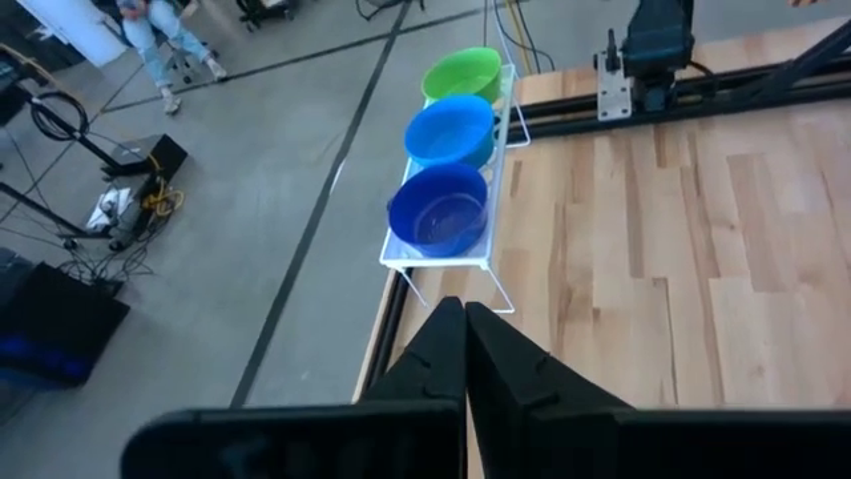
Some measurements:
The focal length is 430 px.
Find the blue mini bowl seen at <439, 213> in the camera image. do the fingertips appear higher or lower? In the camera image, the fingertips appear lower than the blue mini bowl seen at <439, 213>.
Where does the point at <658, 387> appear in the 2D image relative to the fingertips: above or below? The point at <658, 387> appears below the fingertips in the 2D image.
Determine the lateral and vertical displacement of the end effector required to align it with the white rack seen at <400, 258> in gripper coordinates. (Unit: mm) The sideways and vertical offset from the gripper's axis to the white rack seen at <400, 258> is 45mm to the left and 134mm down.
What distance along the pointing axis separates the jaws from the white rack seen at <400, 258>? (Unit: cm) 37.3cm.
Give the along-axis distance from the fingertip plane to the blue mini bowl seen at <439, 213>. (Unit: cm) About 42.3cm, forward only.
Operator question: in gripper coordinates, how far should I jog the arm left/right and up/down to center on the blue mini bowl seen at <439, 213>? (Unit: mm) The in-plane displacement from the gripper axis to the blue mini bowl seen at <439, 213> amounts to 1mm to the right and 93mm down.
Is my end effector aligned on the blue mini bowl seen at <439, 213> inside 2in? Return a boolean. False
